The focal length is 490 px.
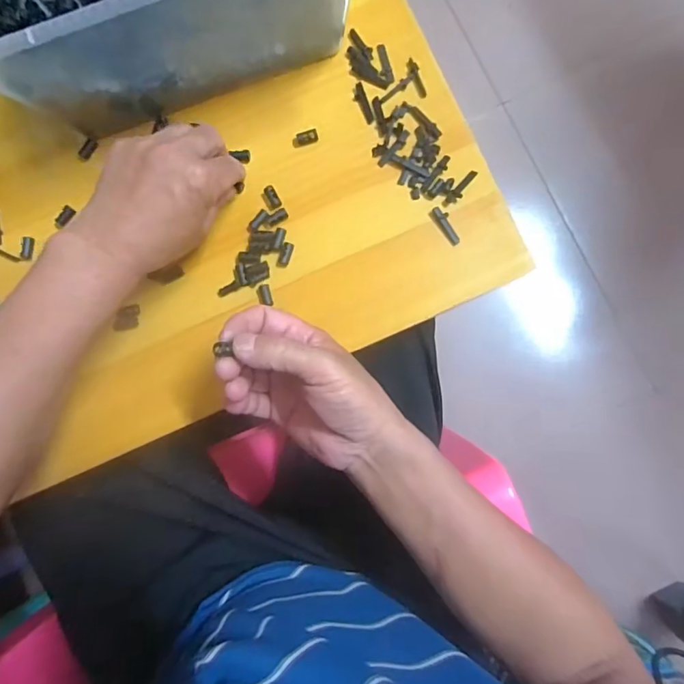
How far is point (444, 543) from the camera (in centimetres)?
32.9

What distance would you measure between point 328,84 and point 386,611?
0.44 m

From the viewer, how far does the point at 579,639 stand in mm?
324

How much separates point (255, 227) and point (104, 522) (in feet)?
1.08

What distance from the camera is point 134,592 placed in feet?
1.53

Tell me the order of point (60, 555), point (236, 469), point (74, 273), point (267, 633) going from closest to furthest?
1. point (74, 273)
2. point (267, 633)
3. point (60, 555)
4. point (236, 469)

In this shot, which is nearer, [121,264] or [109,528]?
[121,264]

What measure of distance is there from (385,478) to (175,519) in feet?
0.86

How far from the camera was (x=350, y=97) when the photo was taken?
1.385 feet

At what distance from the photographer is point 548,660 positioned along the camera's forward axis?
32.6 centimetres

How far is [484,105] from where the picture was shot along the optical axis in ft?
3.04

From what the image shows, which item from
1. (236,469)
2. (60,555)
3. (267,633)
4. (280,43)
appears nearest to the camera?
(267,633)

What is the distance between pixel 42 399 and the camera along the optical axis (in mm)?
315

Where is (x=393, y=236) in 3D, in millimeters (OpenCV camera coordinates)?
(44, -89, 412)

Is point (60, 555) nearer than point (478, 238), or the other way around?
point (478, 238)

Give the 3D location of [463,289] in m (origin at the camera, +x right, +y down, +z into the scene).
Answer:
(0.101, -0.044, 0.407)

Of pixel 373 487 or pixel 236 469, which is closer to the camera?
pixel 373 487

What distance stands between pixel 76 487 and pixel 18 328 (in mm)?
246

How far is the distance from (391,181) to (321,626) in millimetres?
357

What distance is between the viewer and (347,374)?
0.991 ft

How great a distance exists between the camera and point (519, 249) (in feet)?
1.32

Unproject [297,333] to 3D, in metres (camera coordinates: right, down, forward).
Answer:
(-0.031, -0.006, 0.335)

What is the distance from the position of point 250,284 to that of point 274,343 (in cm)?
12.9
